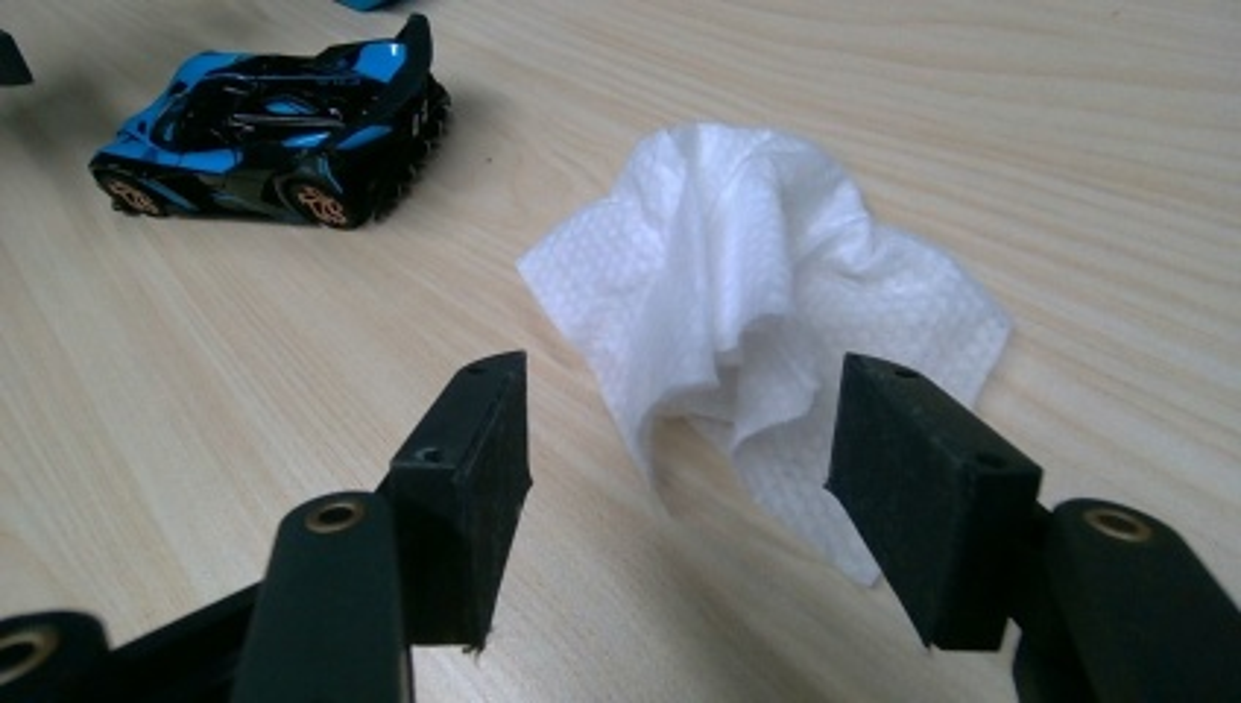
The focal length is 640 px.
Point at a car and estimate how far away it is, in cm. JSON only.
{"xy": [282, 139], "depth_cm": 20.1}
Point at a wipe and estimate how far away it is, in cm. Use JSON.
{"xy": [721, 276], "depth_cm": 13.1}
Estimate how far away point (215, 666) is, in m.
0.061
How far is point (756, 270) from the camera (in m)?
0.126
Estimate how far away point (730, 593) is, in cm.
12.3
